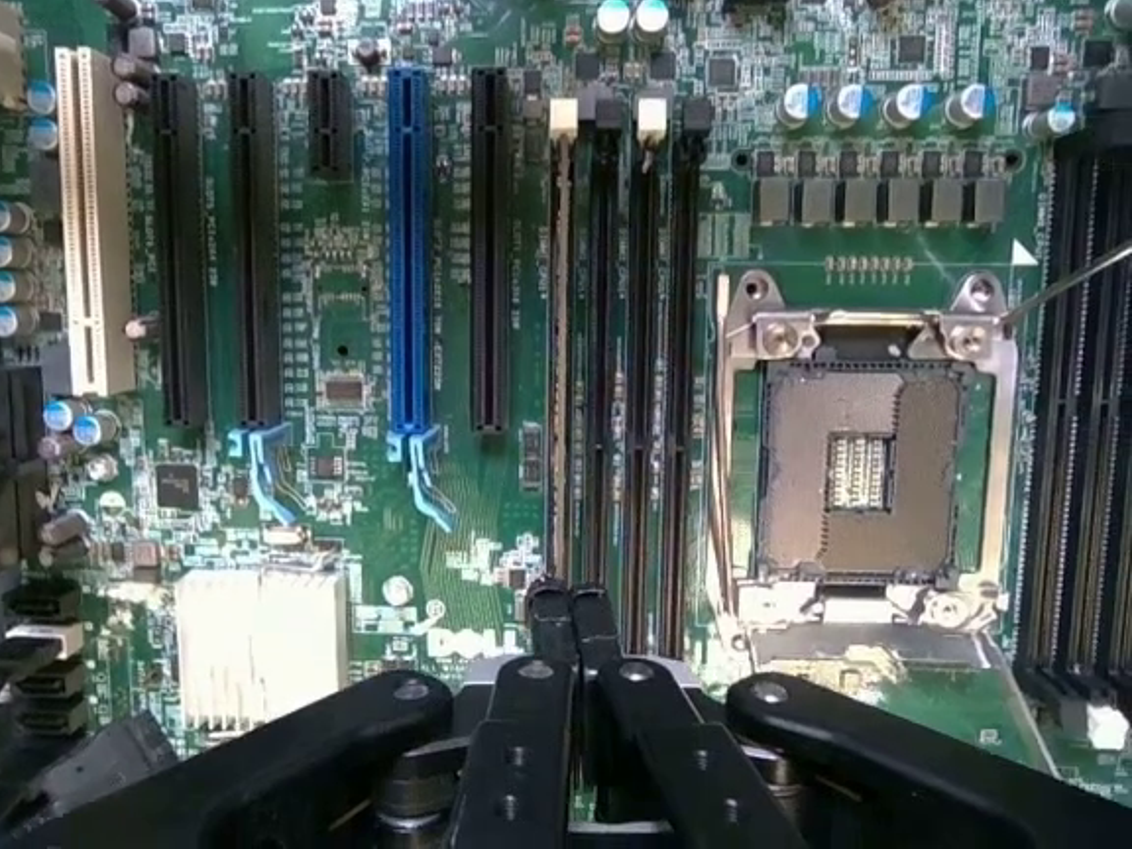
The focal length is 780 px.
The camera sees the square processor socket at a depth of 19.9 cm.
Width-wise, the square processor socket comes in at 4.9 cm.
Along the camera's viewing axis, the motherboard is 20.0 cm out.
